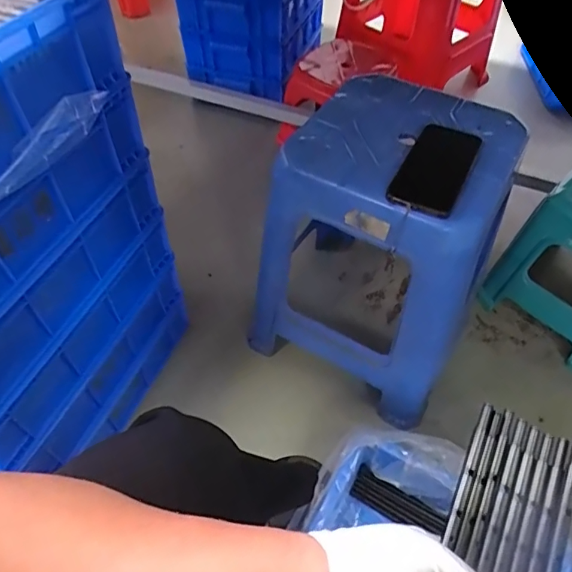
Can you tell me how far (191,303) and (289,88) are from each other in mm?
561

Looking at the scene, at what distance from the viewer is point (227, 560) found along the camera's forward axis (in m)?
0.225

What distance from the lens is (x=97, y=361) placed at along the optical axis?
665 mm

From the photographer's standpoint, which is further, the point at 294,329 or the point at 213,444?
the point at 294,329

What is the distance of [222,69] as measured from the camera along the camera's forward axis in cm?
115.9

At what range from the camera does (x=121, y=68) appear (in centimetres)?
49.4

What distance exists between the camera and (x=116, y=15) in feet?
4.826

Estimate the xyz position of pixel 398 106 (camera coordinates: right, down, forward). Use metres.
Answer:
(0.156, -0.249, 0.648)

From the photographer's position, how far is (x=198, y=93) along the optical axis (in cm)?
120.3

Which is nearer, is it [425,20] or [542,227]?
[542,227]

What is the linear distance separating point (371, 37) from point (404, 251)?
3.666 feet

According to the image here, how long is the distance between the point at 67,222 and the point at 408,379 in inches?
19.91

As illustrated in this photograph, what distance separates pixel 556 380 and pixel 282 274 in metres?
0.564

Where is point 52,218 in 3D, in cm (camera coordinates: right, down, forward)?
(-24.9, -7.2, 49.8)

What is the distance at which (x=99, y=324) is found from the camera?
63.5 centimetres

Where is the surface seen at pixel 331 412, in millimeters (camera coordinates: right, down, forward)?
(79, 221, 812)

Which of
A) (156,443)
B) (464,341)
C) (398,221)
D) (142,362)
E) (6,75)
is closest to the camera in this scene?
(156,443)

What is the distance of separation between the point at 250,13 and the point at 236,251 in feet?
1.755

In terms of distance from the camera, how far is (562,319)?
32.87 inches

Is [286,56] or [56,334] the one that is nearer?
[56,334]

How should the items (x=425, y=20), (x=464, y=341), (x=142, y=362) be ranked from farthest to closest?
(x=425, y=20), (x=464, y=341), (x=142, y=362)

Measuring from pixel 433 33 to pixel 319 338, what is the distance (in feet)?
2.895

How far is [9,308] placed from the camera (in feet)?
1.562
